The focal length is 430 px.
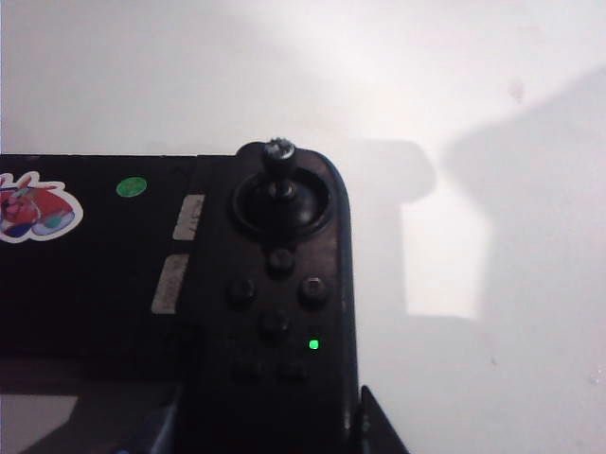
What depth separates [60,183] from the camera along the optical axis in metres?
0.153

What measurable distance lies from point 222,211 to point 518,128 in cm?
15.3

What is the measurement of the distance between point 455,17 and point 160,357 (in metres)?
0.252

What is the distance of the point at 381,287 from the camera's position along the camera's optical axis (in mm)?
159

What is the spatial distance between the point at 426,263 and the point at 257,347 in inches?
3.39

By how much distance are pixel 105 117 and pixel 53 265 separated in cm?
10.7

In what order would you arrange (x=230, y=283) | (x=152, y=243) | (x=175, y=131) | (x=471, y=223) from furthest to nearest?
(x=175, y=131), (x=471, y=223), (x=152, y=243), (x=230, y=283)

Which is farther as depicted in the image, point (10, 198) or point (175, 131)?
point (175, 131)

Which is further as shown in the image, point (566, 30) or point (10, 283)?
point (566, 30)

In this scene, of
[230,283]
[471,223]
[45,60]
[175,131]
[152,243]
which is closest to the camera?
[230,283]

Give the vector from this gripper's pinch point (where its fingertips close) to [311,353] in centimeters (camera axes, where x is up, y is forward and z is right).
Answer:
(0.8, 0.4, 1.0)

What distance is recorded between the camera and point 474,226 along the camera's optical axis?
0.570ft

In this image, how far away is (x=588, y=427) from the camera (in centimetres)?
13.1

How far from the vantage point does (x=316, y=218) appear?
125mm

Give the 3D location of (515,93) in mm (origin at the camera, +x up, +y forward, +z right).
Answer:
(68, 220, 105)

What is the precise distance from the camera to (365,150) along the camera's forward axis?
198 millimetres

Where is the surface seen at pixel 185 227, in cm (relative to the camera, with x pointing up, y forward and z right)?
(-0.1, 13.9, -4.0)

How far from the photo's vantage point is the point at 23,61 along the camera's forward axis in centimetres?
24.0

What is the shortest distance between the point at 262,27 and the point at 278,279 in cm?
19.6

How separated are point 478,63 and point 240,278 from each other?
19.3 cm

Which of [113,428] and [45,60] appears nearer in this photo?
[113,428]

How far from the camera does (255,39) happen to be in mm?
250

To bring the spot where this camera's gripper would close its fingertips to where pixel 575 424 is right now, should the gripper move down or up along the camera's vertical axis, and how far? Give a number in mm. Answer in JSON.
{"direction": "down", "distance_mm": 23}

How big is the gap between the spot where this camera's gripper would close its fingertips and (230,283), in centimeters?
3.0

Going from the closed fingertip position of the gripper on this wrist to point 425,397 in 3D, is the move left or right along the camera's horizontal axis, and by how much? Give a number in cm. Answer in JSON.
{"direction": "right", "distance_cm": 4.6}

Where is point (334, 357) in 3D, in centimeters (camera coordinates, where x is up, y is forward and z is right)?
(-3.0, 9.9, 0.6)

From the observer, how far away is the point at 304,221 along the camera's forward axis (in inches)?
4.87
